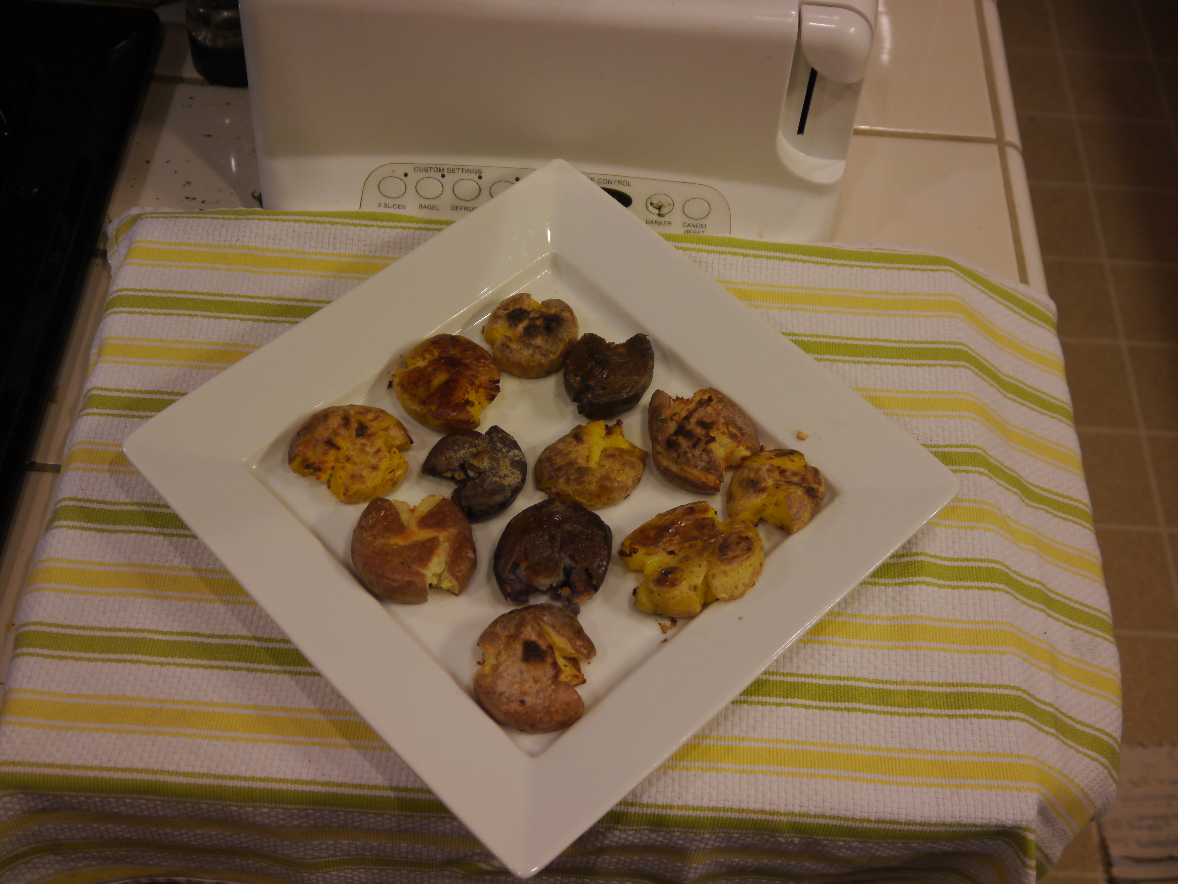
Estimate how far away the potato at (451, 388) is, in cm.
84.5
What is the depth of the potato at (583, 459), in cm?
82.0
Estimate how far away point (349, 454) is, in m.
0.802
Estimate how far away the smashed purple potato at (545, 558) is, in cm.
78.5
